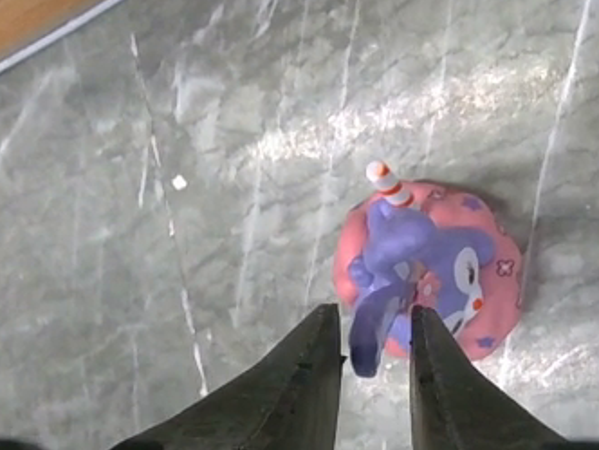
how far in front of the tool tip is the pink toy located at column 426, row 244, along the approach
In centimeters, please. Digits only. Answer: 2.9
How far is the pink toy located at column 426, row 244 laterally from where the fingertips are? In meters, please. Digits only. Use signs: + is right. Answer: +0.012
